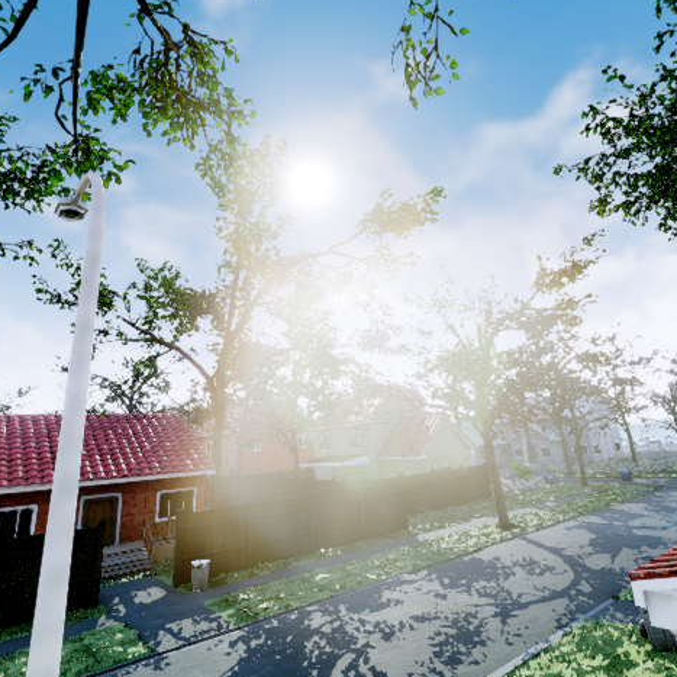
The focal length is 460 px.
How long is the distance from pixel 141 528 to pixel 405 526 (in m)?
13.2

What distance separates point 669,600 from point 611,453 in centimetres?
7216

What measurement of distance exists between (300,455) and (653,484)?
113 ft

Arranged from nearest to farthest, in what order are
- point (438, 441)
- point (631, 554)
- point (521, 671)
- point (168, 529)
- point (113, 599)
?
point (521, 671)
point (113, 599)
point (631, 554)
point (168, 529)
point (438, 441)

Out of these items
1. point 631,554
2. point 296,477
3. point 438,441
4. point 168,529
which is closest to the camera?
point 631,554

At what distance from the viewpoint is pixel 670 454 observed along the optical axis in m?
64.0

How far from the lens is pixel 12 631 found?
48.5 ft

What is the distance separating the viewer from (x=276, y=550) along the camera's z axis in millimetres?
20886

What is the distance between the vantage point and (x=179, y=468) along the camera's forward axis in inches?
969

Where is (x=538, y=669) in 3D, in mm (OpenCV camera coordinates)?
(4122, 6682, 10076)

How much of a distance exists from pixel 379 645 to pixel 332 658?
1.24 m

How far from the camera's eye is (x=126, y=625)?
14.7m

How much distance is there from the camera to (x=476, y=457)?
65.8 metres

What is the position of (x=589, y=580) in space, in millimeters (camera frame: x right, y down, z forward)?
(8280, 7847, 15823)

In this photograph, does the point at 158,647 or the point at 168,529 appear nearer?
the point at 158,647

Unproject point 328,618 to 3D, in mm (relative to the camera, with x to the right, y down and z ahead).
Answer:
(-247, 7979, 14331)

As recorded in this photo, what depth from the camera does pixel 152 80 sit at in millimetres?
8972

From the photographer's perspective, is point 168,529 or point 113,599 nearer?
point 113,599

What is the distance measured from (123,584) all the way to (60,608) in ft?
54.1

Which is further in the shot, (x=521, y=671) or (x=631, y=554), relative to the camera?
(x=631, y=554)

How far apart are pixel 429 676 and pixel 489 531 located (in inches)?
606

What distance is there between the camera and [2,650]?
13561 mm

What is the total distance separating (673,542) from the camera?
19780 mm
